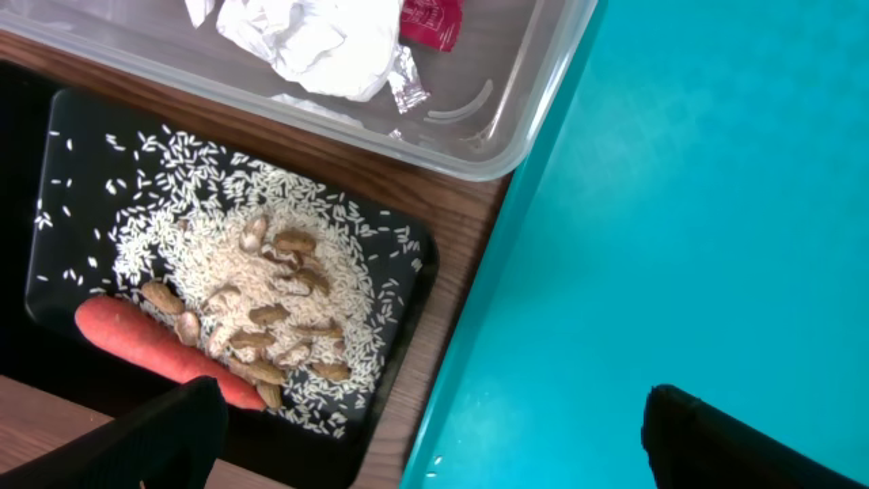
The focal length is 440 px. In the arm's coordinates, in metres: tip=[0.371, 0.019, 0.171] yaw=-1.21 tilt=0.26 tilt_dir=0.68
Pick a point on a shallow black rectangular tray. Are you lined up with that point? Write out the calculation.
Shallow black rectangular tray: at (49, 359)
Where the gripper would land: (459, 241)
Gap right in the image ≈ -0.278 m
Gap up in the image ≈ -0.088 m
Image right, in the arm's axes = (cos(yaw), sin(yaw)) = (cos(-1.21), sin(-1.21)) = (0.353, -0.936)
Image up, in the arm's axes = (-sin(yaw), cos(yaw)) = (0.936, 0.353)
Move = gap right × image right + gap up × image up = -0.278 × (0.353, -0.936) + (-0.088) × (0.936, 0.353) = (-0.181, 0.229) m
New position = tip + move = (0.371, 0.019) + (-0.181, 0.229) = (0.190, 0.248) m
Distance to move = √((-0.181)² + 0.229²) = 0.292 m
Lined up (within 0.02 m)? 0.292 ≥ 0.02, so no
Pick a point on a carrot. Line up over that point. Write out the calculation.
Carrot: at (116, 326)
Where the gripper would land: (459, 241)
Gap right in the image ≈ -0.216 m
Gap up in the image ≈ -0.057 m
Image right, in the arm's axes = (cos(yaw), sin(yaw)) = (cos(-1.21), sin(-1.21)) = (0.353, -0.936)
Image up, in the arm's axes = (-sin(yaw), cos(yaw)) = (0.936, 0.353)
Move = gap right × image right + gap up × image up = -0.216 × (0.353, -0.936) + (-0.057) × (0.936, 0.353) = (-0.130, 0.182) m
New position = tip + move = (0.371, 0.019) + (-0.130, 0.182) = (0.241, 0.201) m
Distance to move = √((-0.130)² + 0.182²) = 0.224 m
Lined up to begin with (within 0.02 m)? 0.224 ≥ 0.02, so no
